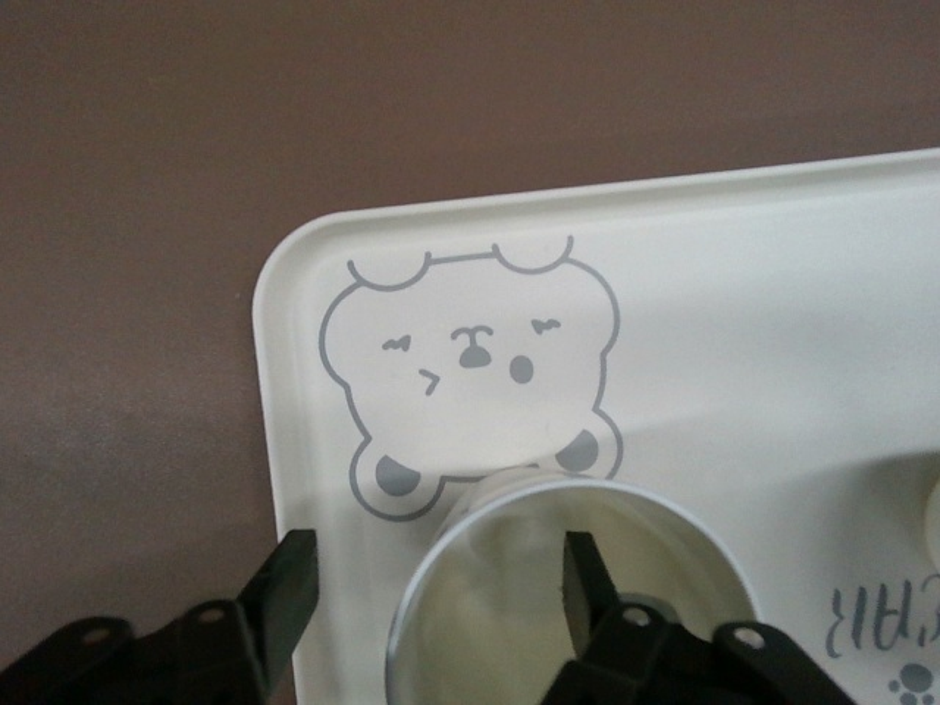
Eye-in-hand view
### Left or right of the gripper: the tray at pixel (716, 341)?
right

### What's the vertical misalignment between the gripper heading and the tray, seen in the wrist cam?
up: 65 millimetres

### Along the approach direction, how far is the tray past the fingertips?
about 42 millimetres

